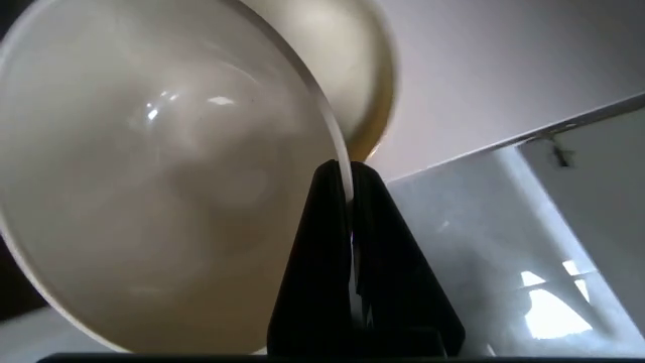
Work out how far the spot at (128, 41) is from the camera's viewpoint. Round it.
around 0.15 metres
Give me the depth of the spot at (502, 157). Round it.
around 0.58 metres
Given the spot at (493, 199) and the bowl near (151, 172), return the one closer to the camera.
the bowl near (151, 172)
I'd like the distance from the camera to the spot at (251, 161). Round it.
around 0.19 metres
